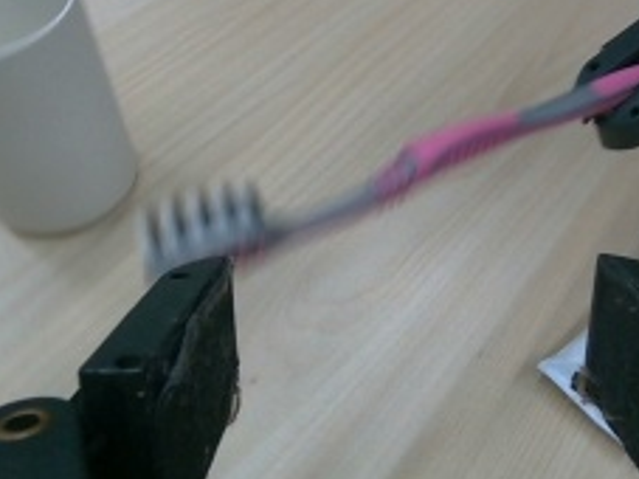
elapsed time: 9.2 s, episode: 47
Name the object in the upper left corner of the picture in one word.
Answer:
Cup
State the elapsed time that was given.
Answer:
9.2 s
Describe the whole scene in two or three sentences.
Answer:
A pink and grey toothbrush is held up by a black gripper at the right, above a light wood-grain surface. A plain white cup stands at the upper left, and a small piece of something whitish lies at the lower right. Black gripper fingers show along the bottom and right edges.
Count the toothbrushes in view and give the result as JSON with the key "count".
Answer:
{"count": 1}
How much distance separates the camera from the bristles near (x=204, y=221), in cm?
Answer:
Roughly 13.7 cm.
